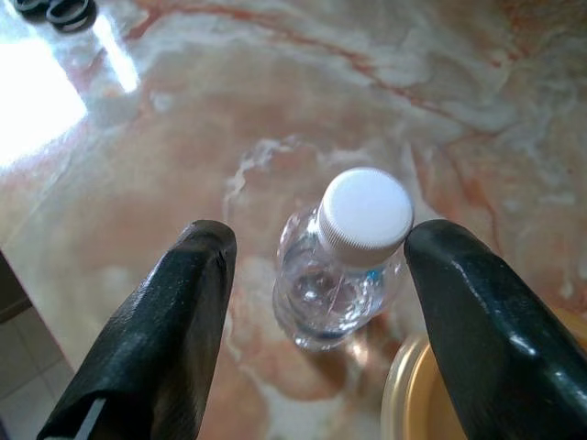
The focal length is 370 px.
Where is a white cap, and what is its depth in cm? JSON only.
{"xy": [365, 213], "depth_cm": 11.4}
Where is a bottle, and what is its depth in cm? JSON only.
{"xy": [339, 258], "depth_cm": 12.0}
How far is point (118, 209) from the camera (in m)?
0.256
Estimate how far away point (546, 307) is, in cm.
6.5
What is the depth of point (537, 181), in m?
0.294
